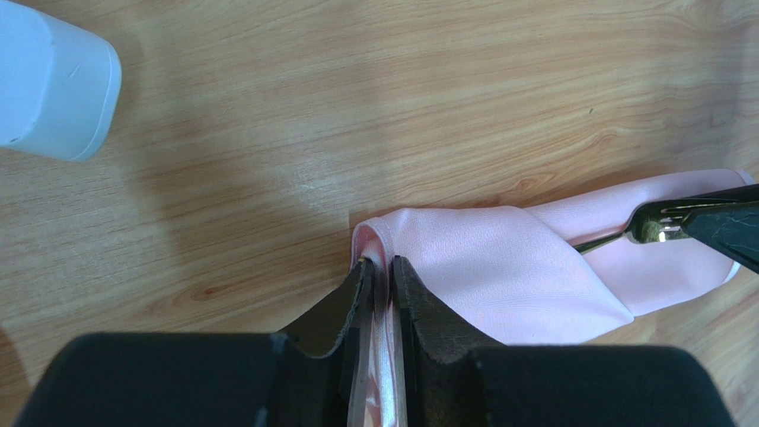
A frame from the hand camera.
what's the forward distance to the napkin @ (498,276) from the fingertips along the approach axis
0.006 metres
How far is the napkin @ (498,276) laterally from where the fingertips are?
Options: 0.050 metres to the right | 0.050 metres to the left
0.050 metres to the right
